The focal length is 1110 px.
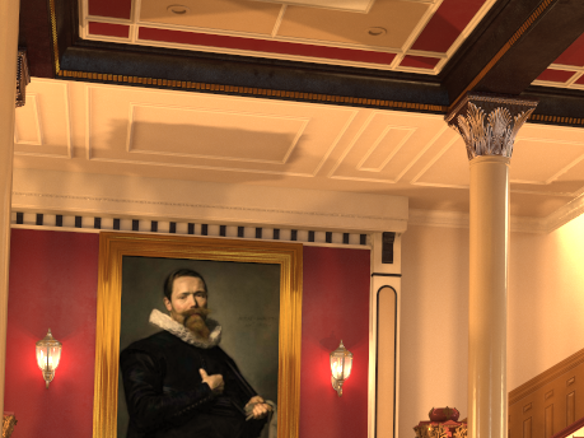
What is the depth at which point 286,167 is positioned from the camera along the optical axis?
13417 mm

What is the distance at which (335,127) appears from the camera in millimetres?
12058

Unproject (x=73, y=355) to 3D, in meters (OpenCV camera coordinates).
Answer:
(-2.64, 1.67, 13.64)

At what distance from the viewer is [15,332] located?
1360 cm

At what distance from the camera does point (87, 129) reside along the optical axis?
12232 millimetres

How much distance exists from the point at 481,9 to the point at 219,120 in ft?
12.3

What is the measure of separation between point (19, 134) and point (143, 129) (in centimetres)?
137

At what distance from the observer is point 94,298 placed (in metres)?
13.9

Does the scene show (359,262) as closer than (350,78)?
No

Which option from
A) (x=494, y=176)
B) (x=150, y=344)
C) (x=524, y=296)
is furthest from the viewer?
(x=524, y=296)

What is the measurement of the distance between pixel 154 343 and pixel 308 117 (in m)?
3.76

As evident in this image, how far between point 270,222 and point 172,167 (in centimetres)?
143

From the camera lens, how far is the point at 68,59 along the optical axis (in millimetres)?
9819

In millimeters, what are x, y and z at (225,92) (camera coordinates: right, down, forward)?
(-578, -1064, 10036)

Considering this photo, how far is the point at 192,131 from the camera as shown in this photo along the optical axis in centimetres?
1230

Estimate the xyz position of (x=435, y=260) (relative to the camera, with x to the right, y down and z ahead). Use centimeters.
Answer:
(194, 55, 1501)

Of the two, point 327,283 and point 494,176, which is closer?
point 494,176

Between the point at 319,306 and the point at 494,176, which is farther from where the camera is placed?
the point at 319,306

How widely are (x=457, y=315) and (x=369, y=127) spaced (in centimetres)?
388

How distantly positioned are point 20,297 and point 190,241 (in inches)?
84.7

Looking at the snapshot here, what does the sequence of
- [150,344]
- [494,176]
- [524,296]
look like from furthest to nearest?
[524,296] → [150,344] → [494,176]

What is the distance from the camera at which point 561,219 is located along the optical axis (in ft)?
49.0

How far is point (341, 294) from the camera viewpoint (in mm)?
14413
